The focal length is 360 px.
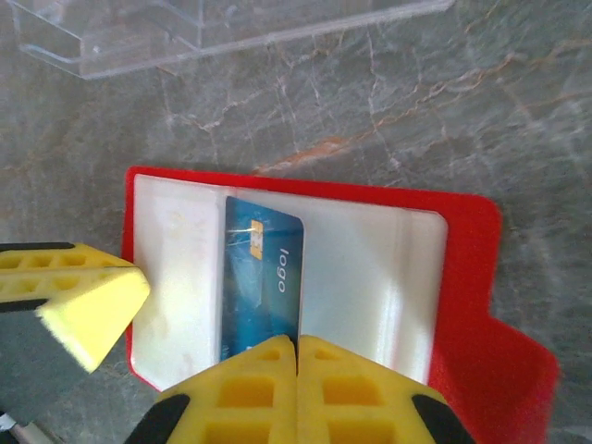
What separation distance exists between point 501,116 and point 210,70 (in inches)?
4.34

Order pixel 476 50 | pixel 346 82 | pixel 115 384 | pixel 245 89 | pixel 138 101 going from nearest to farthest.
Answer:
pixel 476 50 < pixel 346 82 < pixel 245 89 < pixel 138 101 < pixel 115 384

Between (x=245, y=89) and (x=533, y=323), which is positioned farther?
(x=245, y=89)

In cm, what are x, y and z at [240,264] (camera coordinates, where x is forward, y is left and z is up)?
(12.6, 2.1, -1.6)

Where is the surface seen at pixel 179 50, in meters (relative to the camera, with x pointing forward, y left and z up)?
(0.157, 0.052, 0.074)

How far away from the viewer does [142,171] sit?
0.174 meters

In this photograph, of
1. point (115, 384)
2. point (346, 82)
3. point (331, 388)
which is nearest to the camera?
point (331, 388)

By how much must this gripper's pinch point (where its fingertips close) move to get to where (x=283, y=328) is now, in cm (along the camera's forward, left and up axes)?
(1.3, 0.5, 0.3)

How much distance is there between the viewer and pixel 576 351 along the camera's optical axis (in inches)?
3.34

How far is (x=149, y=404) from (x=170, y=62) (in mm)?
167

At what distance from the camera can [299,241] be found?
0.354ft

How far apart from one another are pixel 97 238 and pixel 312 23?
163mm

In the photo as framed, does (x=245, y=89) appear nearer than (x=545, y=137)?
No

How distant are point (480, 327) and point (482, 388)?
0.016 m

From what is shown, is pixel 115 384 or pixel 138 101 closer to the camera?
pixel 138 101

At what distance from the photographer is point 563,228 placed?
85 millimetres

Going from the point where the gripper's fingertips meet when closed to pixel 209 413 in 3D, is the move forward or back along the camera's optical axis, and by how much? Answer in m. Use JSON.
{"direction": "back", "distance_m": 0.035}

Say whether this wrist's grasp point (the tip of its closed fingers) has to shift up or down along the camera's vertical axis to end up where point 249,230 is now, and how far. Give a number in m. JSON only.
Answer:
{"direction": "up", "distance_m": 0.031}

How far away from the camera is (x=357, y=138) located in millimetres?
113

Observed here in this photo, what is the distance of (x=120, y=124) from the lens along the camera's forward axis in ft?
0.606

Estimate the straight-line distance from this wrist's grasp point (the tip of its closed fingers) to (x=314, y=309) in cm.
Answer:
2.3

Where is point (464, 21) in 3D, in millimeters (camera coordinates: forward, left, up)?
(95, -44, 52)

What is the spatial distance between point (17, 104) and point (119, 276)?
0.200 metres

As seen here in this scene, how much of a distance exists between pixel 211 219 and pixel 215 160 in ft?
0.087

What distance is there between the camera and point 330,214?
111mm

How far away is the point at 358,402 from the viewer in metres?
0.072

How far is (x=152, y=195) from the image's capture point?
0.532ft
